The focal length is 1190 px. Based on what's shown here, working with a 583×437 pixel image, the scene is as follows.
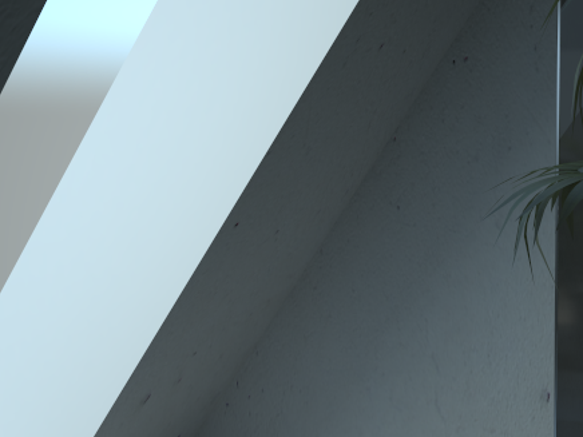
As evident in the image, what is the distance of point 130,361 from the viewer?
225 cm

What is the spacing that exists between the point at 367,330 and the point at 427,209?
0.97 feet

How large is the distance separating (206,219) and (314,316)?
1.65 ft

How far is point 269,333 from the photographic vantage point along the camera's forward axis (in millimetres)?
2614

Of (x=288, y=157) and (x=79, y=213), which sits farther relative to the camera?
(x=79, y=213)

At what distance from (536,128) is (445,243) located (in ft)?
0.99

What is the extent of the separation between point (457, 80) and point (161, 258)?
67cm

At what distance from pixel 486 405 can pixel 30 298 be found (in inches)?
36.1

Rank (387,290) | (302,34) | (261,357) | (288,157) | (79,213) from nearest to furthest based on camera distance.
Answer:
(302,34)
(288,157)
(79,213)
(387,290)
(261,357)

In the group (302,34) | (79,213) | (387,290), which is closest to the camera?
(302,34)

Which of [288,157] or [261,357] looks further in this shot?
[261,357]

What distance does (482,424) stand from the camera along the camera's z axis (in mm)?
2361

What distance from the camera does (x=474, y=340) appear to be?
7.73 feet

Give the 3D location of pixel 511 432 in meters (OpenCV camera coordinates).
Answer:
(0.44, 0.43, 2.33)

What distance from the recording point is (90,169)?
2.26 m

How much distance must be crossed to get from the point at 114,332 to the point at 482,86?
84 cm

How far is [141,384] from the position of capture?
7.60ft

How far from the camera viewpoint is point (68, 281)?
231 cm

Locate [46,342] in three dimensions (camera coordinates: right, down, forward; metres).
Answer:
(-0.47, 0.24, 2.36)

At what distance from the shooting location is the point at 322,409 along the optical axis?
2.56 m

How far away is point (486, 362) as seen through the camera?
235 cm

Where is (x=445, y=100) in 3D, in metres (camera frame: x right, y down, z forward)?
(0.31, -0.23, 2.35)
